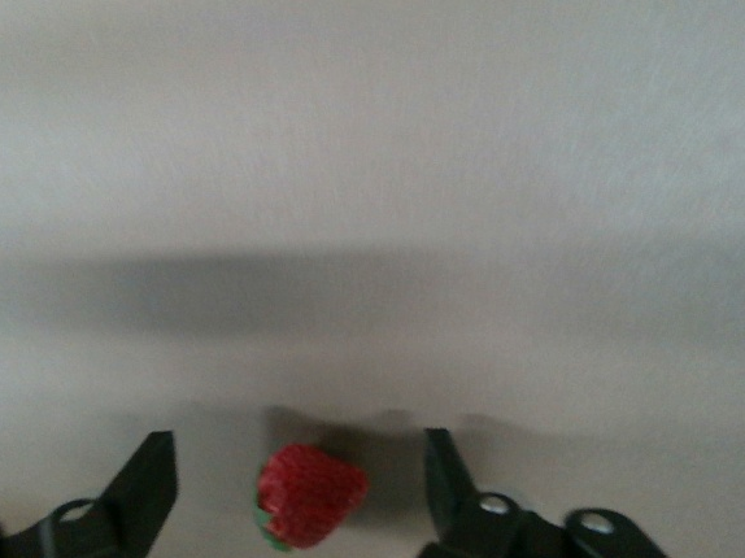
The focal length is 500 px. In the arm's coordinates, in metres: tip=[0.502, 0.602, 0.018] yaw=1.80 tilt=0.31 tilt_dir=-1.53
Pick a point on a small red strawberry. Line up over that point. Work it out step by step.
Small red strawberry: at (310, 489)
Where the gripper would land: (299, 444)
Gap right in the image ~ 0.006 m
Gap up in the image ~ -0.012 m
Image right, in the arm's axes = (cos(yaw), sin(yaw)) = (cos(1.80), sin(1.80)) = (-0.227, 0.974)
Image up, in the arm's axes = (-sin(yaw), cos(yaw)) = (-0.974, -0.227)
Move = gap right * image right + gap up * image up = 0.006 * (-0.227, 0.974) + (-0.012) * (-0.974, -0.227) = (0.010, 0.009) m
Goal = tip + move = (0.502, 0.602) + (0.010, 0.009) = (0.512, 0.611) m
Length of the move = sqrt(0.010**2 + 0.009**2) = 0.013 m
Already lined up (within 0.02 m)? 0.013 < 0.02, so yes
